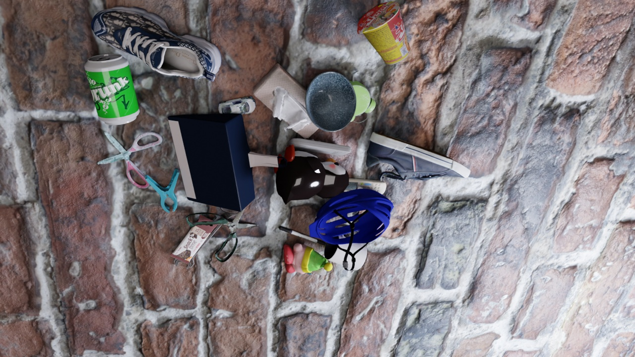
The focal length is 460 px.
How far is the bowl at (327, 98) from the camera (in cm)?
106.1
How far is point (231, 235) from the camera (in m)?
1.228
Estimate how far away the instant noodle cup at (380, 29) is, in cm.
103.5
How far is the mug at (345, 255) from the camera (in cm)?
131.1
